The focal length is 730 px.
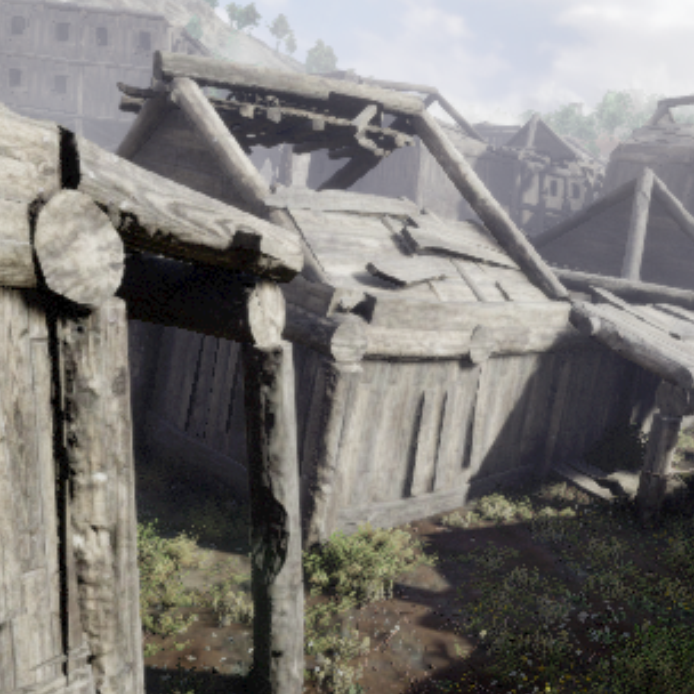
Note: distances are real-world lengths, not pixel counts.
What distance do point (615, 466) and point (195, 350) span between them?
763cm

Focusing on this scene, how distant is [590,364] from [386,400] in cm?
487

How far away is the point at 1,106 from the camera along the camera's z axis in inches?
161

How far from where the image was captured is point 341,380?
9190 mm

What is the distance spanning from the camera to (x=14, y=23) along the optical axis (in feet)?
142

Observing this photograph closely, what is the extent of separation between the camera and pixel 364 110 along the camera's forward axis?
12.9 metres

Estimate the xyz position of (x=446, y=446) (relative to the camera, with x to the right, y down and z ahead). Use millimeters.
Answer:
(1540, 1499, 10909)

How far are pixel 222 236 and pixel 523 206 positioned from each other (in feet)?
116

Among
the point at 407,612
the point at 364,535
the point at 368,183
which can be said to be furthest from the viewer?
the point at 368,183

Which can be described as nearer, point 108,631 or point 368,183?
point 108,631

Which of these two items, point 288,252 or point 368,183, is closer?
point 288,252

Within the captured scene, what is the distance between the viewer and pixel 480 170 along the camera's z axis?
131ft

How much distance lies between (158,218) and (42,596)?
2229 mm

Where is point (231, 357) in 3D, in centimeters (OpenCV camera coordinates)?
(-159, 15, 1088)

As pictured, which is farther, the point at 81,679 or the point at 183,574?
the point at 183,574

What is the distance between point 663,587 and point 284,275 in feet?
21.7

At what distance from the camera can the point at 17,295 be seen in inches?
155

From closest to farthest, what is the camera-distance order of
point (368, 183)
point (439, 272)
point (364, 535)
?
point (364, 535) → point (439, 272) → point (368, 183)

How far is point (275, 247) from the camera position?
537cm

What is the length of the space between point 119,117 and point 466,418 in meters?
37.1

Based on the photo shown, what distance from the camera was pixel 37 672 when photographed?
4.27 meters

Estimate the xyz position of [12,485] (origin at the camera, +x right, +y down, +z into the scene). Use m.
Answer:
(-1.63, 0.69, 3.91)

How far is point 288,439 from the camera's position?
629 cm
